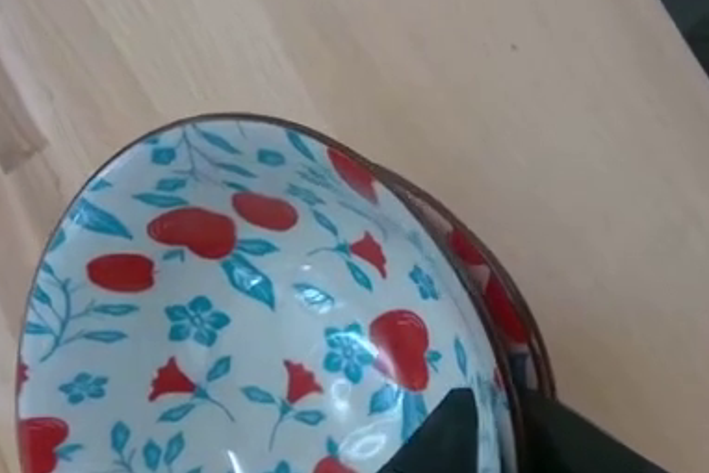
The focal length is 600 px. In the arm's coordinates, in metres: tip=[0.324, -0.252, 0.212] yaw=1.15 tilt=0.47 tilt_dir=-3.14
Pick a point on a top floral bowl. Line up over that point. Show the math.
Top floral bowl: pixel (255, 331)
Going straight down, the gripper lands at: (525, 384)
Error right in the image ~ -0.062 m
Error up in the image ~ 0.015 m
Image right, in the arm's axes = (cos(yaw), sin(yaw)) = (cos(1.15), sin(1.15)) = (0.408, 0.913)
Image up, in the arm's axes = (-sin(yaw), cos(yaw)) = (-0.913, 0.408)
Move = error right * image right + error up * image up = -0.062 * (0.408, 0.913) + 0.015 * (-0.913, 0.408) = (-0.039, -0.050) m
New position = tip + move = (0.324, -0.252) + (-0.039, -0.050) = (0.285, -0.302) m
Length of the move = sqrt((-0.039)**2 + (-0.050)**2) = 0.063 m
Already lined up (within 0.02 m)? 0.063 >= 0.02, so no
